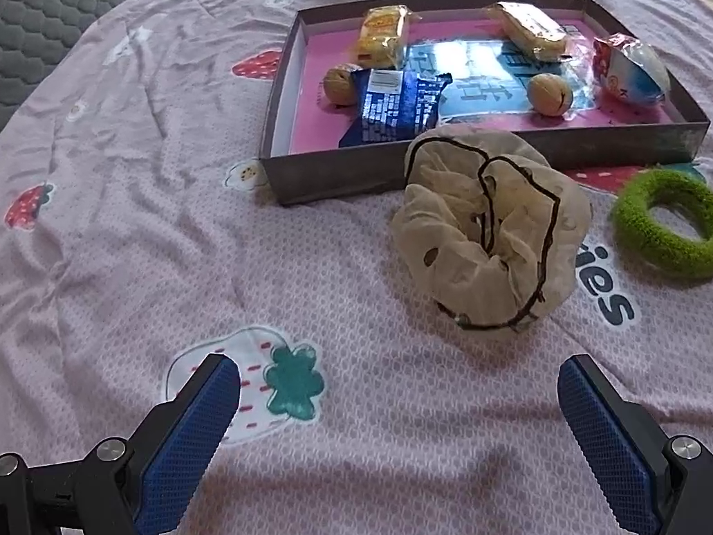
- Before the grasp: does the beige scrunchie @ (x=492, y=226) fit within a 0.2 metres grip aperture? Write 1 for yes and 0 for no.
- 1
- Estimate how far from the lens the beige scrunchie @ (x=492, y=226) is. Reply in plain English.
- The beige scrunchie @ (x=492, y=226) sits 192 millimetres from the camera.
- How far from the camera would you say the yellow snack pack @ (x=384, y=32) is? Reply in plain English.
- The distance between the lens and the yellow snack pack @ (x=384, y=32) is 330 millimetres.
